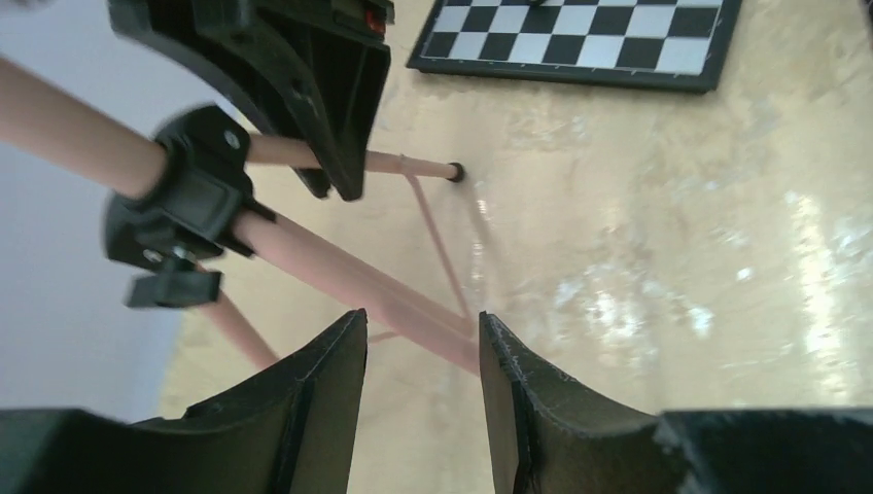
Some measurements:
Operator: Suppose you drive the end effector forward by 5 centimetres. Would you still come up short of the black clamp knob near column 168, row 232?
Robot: no
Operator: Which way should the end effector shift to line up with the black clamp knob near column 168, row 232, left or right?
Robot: left
